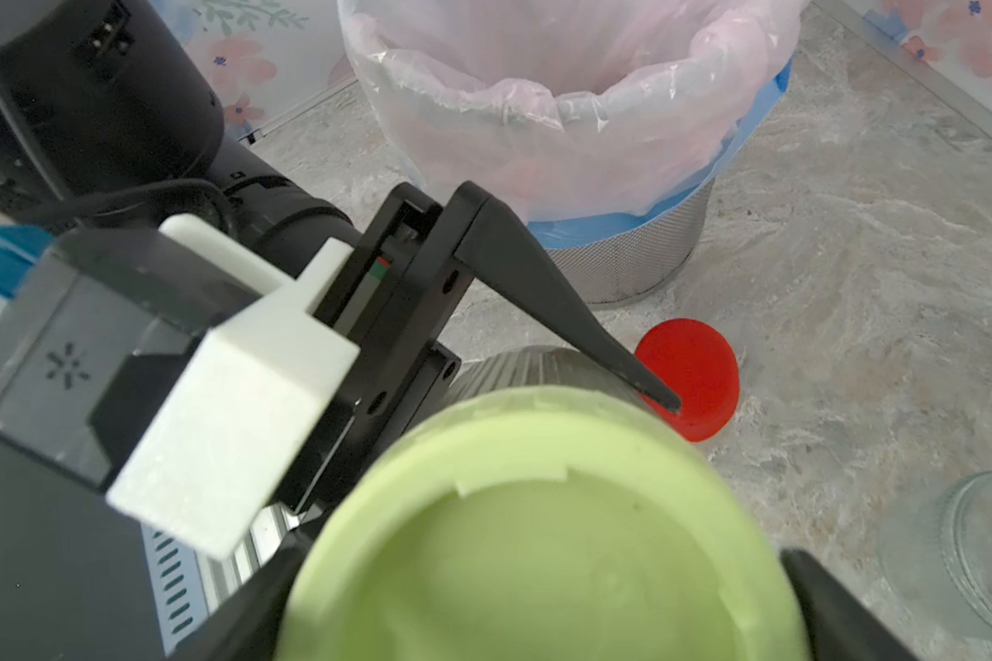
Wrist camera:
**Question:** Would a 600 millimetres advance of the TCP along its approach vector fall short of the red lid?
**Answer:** Nope.

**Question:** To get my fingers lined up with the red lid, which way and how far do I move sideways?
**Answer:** Right 84 millimetres.

